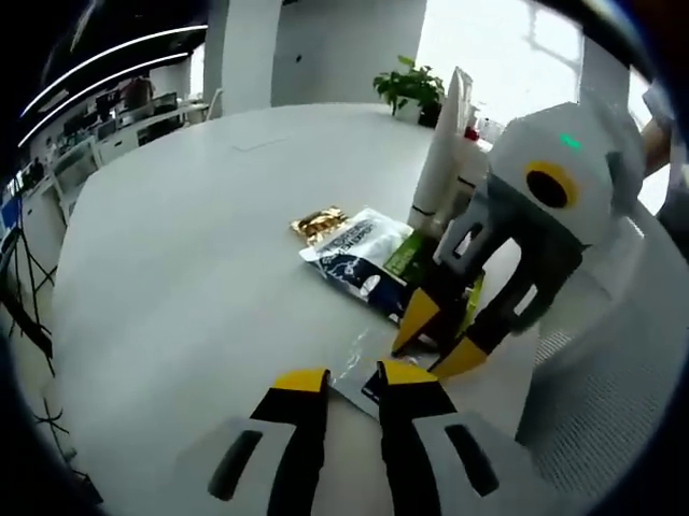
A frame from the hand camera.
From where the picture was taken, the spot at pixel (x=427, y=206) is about 224 millimetres away.
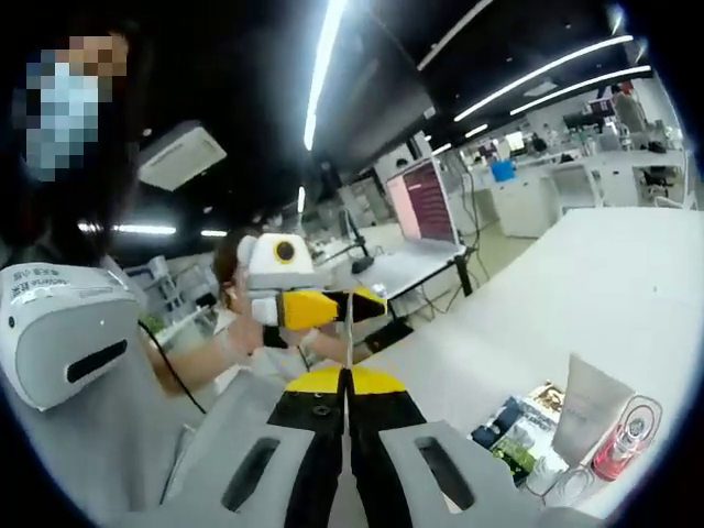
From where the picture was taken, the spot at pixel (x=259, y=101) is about 1920 millimetres away.
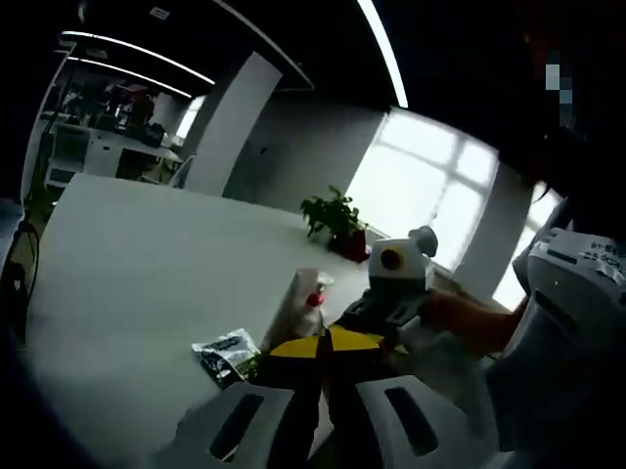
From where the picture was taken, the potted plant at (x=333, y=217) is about 1204 millimetres away.
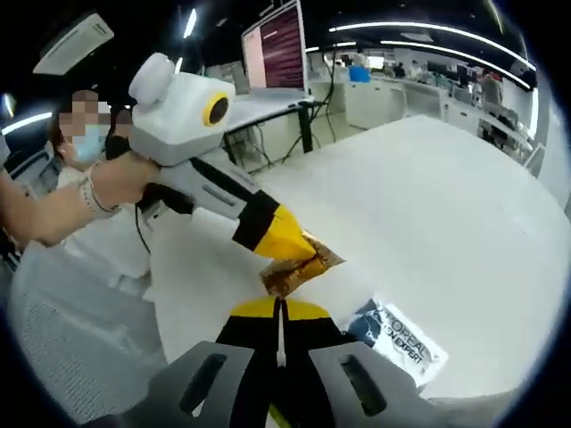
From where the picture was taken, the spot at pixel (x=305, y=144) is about 590 millimetres away.
